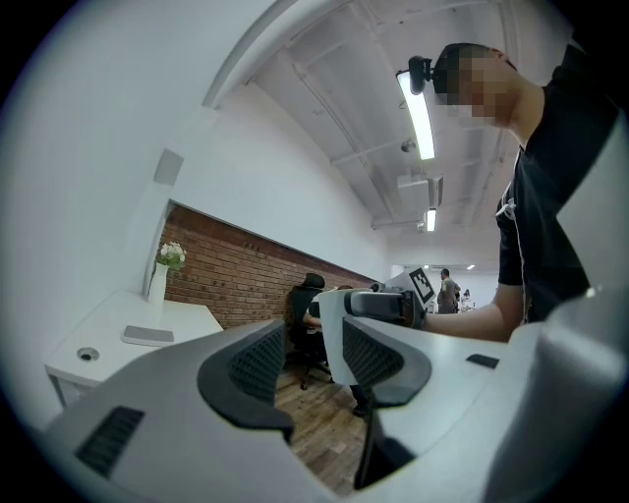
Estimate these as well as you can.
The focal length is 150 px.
Point (220, 286) is how far from the camera?
A) 3.5 ft
B) 5.3 ft
A)
Point (343, 151) is how far from the camera?
A) 21.4 ft
B) 6.3 ft
C) 11.6 ft
B)
Point (301, 264) is how far from the camera?
A) 12.4 ft
B) 5.9 ft
C) 26.1 ft
D) 2.8 ft
B)
Point (447, 243) is how far from the camera?
A) 11.2 ft
B) 118.2 ft
C) 24.6 ft
D) 53.9 ft
A)
Point (374, 249) is how far from the camera?
A) 11.6 ft
B) 5.7 ft
C) 49.1 ft
D) 23.9 ft
A)
Point (191, 167) is how far from the camera?
A) 2.5 ft
B) 4.5 ft
A)
Tell me the distance from the camera to point (416, 206).
A) 1.6 ft
B) 3.5 ft
C) 15.7 ft
D) 7.4 ft
D)
